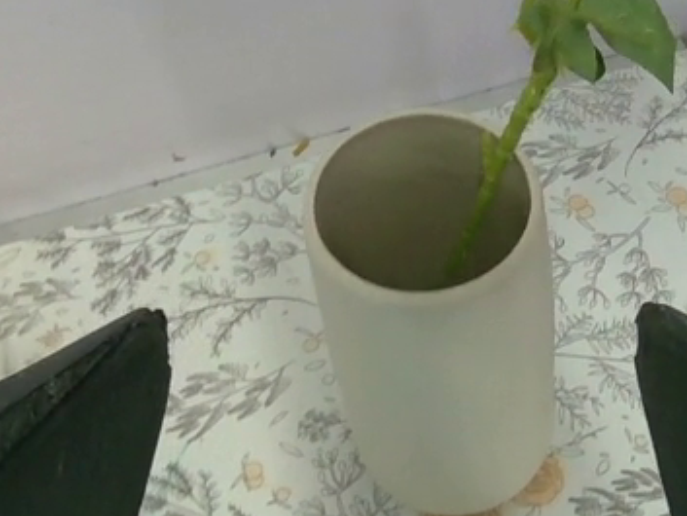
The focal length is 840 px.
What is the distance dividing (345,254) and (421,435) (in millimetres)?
85

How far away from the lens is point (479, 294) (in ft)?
0.762

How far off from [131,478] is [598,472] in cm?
32.8

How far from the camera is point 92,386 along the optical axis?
11.7 cm

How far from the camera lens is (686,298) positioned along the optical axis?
0.446 metres

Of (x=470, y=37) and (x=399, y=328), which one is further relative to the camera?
(x=470, y=37)

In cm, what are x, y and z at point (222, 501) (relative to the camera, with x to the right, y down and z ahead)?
(-6.0, 12.3, 43.6)

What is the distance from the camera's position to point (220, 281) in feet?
1.631

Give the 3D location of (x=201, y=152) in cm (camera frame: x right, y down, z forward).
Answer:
(-8.8, -6.6, 53.5)

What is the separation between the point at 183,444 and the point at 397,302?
0.255 meters

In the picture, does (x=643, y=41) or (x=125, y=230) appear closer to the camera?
(x=643, y=41)

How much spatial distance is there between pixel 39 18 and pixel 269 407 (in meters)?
0.229

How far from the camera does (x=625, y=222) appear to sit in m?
0.473

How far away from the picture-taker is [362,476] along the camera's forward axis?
43.0cm

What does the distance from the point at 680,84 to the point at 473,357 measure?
337 mm

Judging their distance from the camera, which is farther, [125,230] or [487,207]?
[125,230]

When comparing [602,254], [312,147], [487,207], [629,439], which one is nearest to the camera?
[487,207]

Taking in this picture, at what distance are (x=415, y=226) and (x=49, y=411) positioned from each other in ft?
0.674

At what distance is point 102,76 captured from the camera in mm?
463

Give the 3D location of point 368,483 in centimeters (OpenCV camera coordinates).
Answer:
(1.4, 11.3, 42.7)

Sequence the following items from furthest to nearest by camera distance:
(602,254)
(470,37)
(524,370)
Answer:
(470,37), (602,254), (524,370)

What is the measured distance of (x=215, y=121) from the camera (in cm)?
51.3

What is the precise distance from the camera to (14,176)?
1.693 ft
